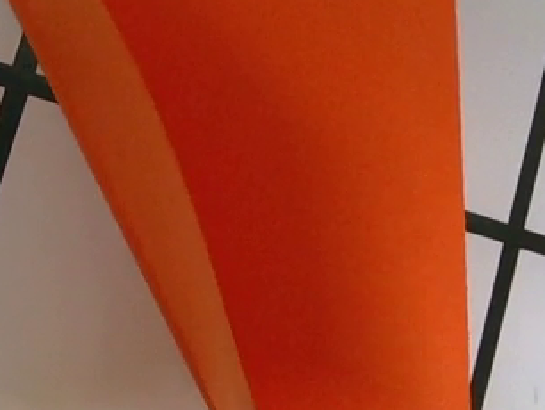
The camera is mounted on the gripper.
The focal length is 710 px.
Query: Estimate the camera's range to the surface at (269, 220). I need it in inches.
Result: Approximately 4.8 in.
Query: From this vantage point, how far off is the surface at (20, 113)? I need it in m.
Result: About 0.119 m.
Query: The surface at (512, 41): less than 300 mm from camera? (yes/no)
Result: yes
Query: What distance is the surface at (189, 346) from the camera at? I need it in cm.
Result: Looks like 12.4 cm.
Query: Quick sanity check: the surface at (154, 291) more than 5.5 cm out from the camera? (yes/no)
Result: yes
